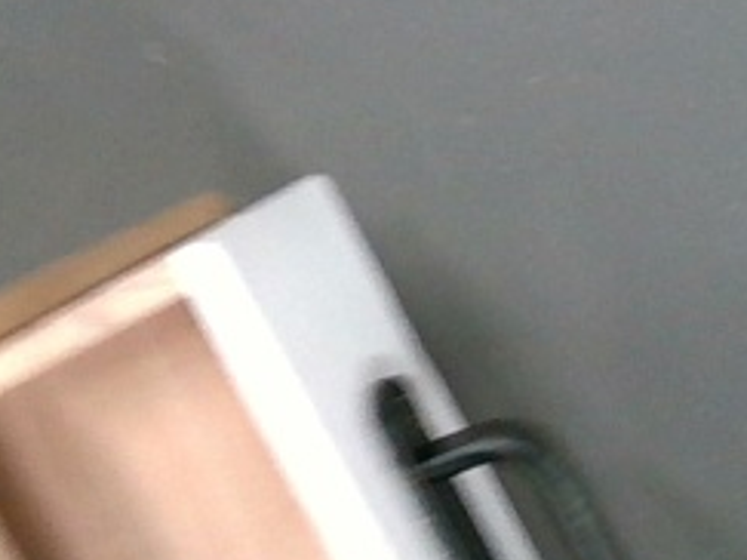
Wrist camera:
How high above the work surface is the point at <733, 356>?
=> approximately 0.000 m
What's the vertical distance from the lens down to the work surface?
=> approximately 0.424 m
